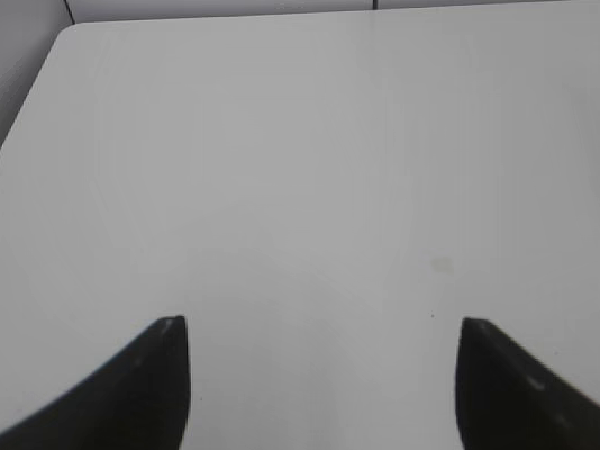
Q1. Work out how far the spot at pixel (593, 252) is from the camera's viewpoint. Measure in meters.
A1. 0.420 m.

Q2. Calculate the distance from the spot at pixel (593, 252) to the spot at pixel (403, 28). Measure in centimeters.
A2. 33.8 cm.

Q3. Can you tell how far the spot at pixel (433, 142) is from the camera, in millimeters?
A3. 503 mm.

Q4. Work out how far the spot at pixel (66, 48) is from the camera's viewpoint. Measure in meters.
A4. 0.625 m.

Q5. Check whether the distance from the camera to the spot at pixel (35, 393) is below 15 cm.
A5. No.

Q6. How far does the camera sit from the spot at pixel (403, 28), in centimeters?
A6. 62.8 cm.

